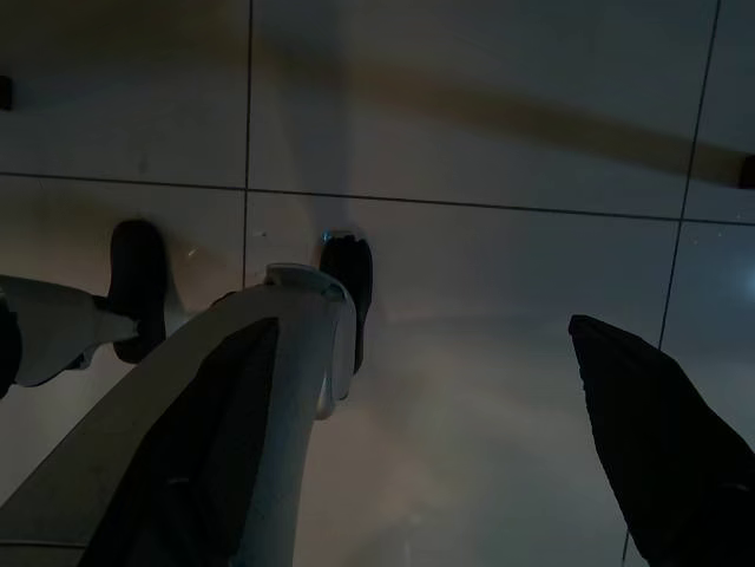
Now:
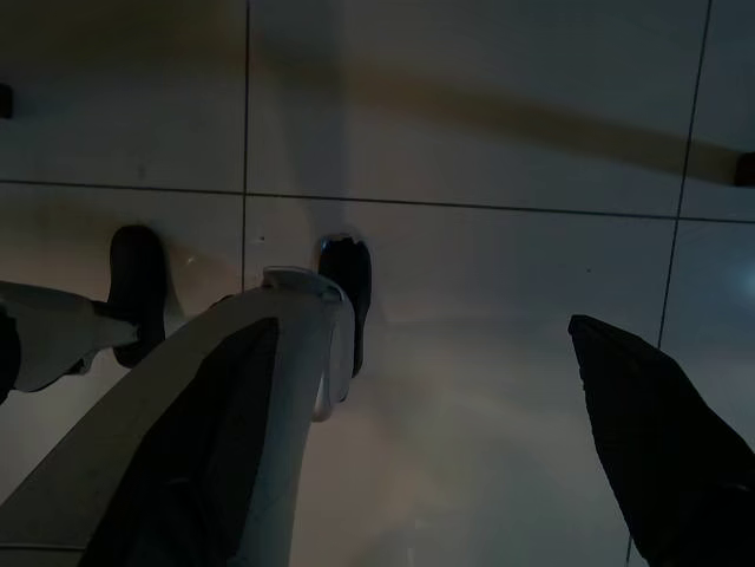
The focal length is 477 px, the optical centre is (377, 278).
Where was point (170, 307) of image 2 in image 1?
[170, 303]
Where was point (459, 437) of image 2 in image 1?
[458, 436]
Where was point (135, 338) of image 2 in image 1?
[135, 333]
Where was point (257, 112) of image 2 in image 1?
[260, 108]
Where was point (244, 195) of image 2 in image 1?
[246, 191]
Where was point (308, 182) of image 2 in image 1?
[310, 179]
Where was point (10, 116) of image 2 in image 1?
[9, 108]
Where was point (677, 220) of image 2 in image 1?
[681, 221]
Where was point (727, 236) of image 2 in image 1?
[729, 238]
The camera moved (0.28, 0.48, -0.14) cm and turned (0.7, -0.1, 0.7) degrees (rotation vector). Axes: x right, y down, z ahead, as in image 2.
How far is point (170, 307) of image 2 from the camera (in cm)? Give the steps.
Same point in image 1: (170, 303)
Lens distortion: small
Without the rotation = (170, 303) rotated by (-0.7, 0.1, -0.7) degrees = (171, 311)
Parallax in y = 311 - 307 = 4 px, too small to triangulate
Depth by eye ~ 62.2 cm
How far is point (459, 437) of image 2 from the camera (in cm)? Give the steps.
Same point in image 1: (458, 436)
Lens distortion: small
Without the rotation = (458, 436) rotated by (-0.7, 0.1, -0.7) degrees = (461, 442)
Parallax in y = 442 - 437 = 5 px, too small to triangulate
Depth by eye ~ 62.1 cm
